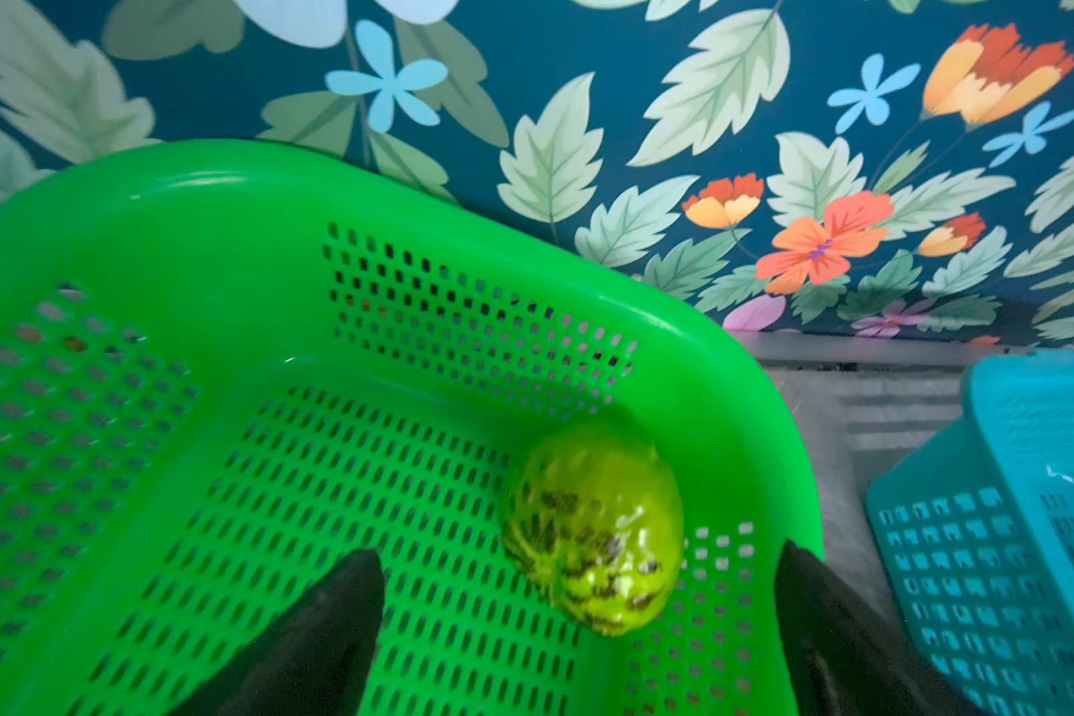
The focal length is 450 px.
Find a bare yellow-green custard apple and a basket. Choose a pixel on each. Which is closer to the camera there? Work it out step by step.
Bare yellow-green custard apple: pixel (593, 520), depth ~ 16.1 cm
Basket: pixel (273, 353), depth ~ 21.3 cm
Comparison: 16.1 < 21.3
Answer: bare yellow-green custard apple
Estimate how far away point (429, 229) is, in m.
0.17
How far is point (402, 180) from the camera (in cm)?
19.4
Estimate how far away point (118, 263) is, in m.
0.14
